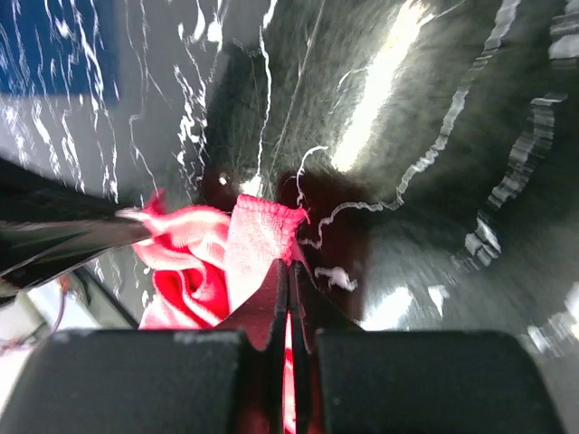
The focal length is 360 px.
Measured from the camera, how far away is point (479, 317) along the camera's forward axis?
0.438ft

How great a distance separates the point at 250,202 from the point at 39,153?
34.7 cm

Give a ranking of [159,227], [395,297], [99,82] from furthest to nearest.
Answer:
[99,82] > [159,227] > [395,297]

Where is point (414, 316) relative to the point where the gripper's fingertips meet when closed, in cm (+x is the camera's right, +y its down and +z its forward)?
(5.5, 2.2, 0.4)

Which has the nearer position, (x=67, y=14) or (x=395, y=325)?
(x=395, y=325)

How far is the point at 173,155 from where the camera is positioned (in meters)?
0.218

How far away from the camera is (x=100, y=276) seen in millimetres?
443

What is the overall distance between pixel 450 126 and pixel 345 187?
4.8cm

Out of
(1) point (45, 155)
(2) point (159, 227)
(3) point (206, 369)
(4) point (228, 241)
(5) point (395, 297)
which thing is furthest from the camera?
(1) point (45, 155)

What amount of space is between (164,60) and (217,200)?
0.261 feet

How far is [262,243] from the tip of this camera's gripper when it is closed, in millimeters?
21

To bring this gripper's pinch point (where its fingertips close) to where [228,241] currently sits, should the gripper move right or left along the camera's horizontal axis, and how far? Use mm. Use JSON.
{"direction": "left", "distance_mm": 31}

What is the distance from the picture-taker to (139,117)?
223 mm

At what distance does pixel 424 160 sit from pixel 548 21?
1.90 inches

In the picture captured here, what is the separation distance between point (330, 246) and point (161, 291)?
142 millimetres

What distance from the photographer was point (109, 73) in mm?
223

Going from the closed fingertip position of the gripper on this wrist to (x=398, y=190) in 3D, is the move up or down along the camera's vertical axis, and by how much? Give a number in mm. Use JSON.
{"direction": "up", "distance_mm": 31}

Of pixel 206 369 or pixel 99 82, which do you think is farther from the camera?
pixel 99 82

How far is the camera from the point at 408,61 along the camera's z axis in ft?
0.363

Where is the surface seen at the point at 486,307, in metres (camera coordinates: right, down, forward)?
(0.072, 0.032, 0.130)

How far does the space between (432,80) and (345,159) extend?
4.4cm

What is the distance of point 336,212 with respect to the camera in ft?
0.512

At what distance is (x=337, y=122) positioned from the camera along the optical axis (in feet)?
0.446

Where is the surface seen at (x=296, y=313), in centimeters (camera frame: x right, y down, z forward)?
(0.1, 2.3, 8.9)

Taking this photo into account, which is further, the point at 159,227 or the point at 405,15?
the point at 159,227

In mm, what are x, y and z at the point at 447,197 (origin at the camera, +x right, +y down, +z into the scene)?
(53, -8, 122)

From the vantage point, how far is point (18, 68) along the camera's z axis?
317 millimetres
